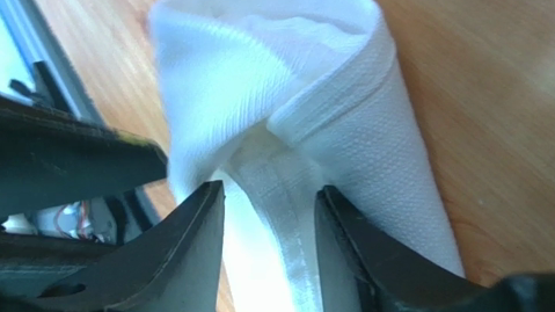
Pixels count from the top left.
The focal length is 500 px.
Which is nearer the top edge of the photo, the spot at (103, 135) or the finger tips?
The spot at (103, 135).
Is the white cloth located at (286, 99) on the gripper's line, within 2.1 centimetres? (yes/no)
No.
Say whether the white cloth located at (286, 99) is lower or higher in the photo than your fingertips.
Higher.
